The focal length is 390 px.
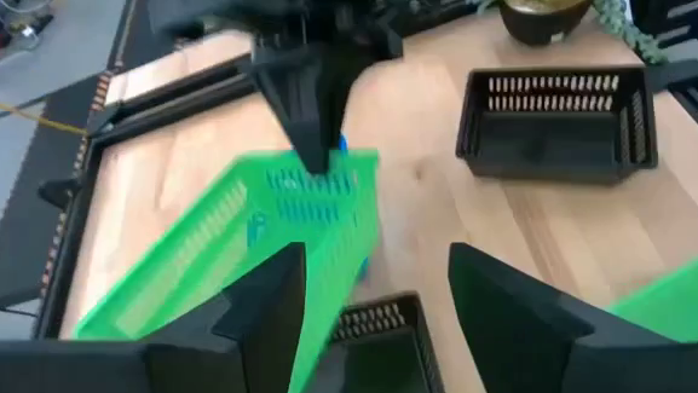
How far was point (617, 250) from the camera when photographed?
33.0 centimetres

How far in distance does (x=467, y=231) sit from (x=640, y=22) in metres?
0.47

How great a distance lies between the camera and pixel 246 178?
0.28 m

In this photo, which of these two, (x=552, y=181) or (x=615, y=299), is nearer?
(x=615, y=299)

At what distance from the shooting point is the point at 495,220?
374 millimetres

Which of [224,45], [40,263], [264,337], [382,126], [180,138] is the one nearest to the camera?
[264,337]

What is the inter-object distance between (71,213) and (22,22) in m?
3.90

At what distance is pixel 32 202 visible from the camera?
198.2cm

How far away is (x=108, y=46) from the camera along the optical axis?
2.66m

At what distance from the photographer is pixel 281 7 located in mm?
174

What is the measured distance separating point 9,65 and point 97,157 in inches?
134.31

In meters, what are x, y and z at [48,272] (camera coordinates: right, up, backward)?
(-0.385, -0.098, -0.490)

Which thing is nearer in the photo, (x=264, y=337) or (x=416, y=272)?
(x=264, y=337)

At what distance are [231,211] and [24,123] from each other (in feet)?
9.84

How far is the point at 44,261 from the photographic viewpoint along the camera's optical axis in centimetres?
172.5

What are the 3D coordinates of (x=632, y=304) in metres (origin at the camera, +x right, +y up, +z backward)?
(0.188, -0.072, -0.261)

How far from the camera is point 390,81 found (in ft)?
1.67

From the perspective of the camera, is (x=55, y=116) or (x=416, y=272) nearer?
(x=416, y=272)

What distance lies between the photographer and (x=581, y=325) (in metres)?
0.06

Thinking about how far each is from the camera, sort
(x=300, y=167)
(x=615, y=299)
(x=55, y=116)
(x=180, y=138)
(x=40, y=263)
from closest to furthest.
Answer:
(x=300, y=167), (x=615, y=299), (x=180, y=138), (x=40, y=263), (x=55, y=116)

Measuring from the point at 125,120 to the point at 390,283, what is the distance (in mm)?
512

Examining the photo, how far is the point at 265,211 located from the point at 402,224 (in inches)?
6.25

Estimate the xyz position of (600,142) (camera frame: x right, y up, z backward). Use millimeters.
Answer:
(244, 53, -382)
